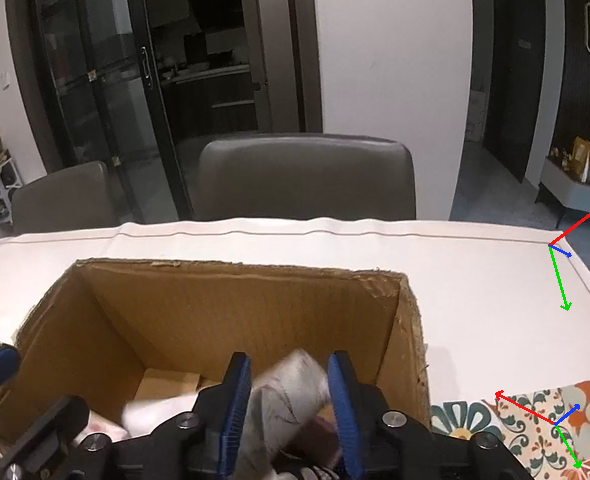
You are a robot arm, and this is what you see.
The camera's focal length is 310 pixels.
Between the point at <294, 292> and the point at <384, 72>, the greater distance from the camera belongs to the point at <384, 72>.
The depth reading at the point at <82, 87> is 120 centimetres.
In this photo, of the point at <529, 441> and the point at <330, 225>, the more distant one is the point at <330, 225>.
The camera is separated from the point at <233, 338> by 21 centimetres.
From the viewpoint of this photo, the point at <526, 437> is 18 centimetres away.
